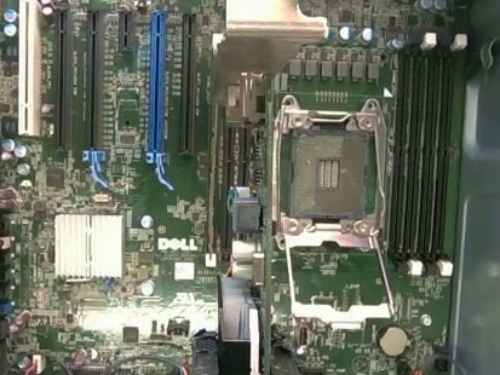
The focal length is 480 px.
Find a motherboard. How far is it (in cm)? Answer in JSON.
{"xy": [143, 190], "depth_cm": 31.8}
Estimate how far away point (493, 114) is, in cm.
29.6
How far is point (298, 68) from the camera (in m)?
0.312
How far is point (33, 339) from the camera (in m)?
0.323
